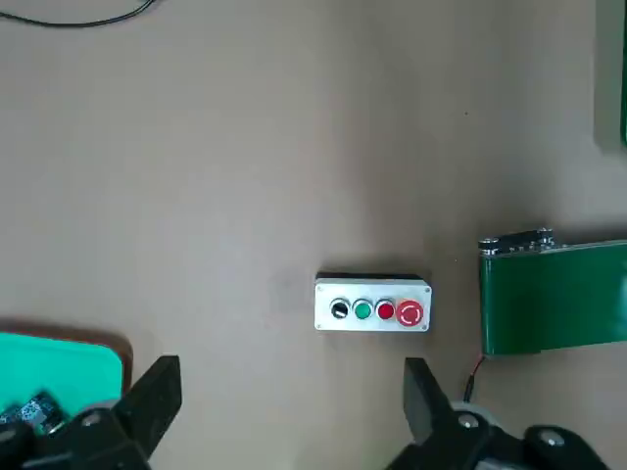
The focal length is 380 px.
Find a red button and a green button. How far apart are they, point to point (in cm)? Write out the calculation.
Red button: pixel (409, 310), depth ≈ 53.9 cm
Green button: pixel (362, 310), depth ≈ 54.8 cm
Difference in the image plane ≈ 6.6 cm
Depth difference = 54.8 - 53.9 = 0.9 cm
Total distance = √(difference in the image plane² + depth difference²) = √(6.6² + 0.9²) = 6.7 cm
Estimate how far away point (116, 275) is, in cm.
61.5
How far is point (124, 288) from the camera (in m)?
0.619
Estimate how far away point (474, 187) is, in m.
0.599
